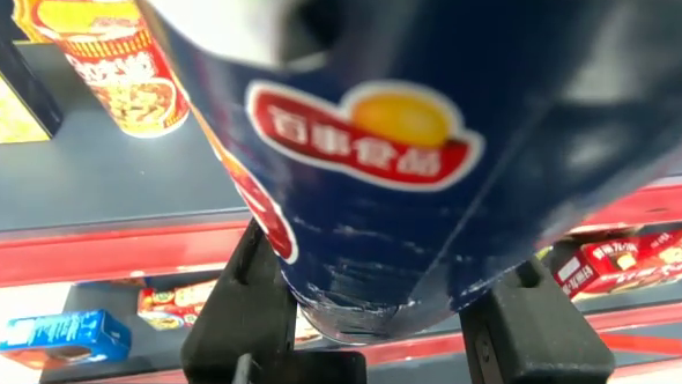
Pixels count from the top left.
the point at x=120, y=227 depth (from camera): 29.4 cm
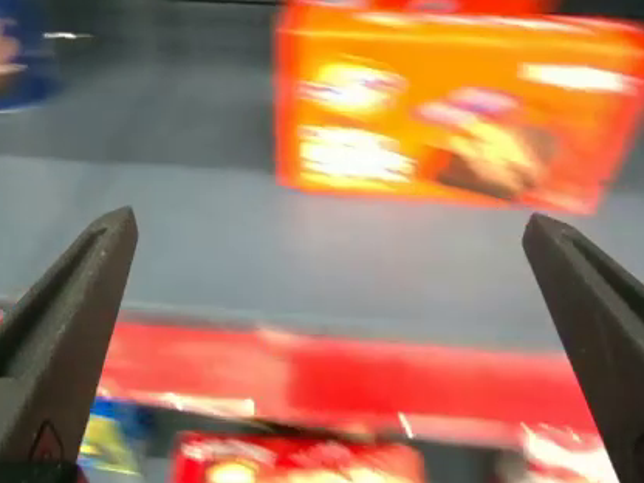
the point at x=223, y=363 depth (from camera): 24.6 cm
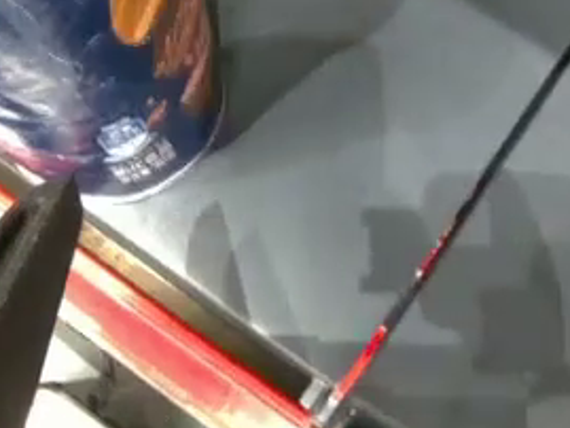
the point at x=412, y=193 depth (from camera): 21.9 cm
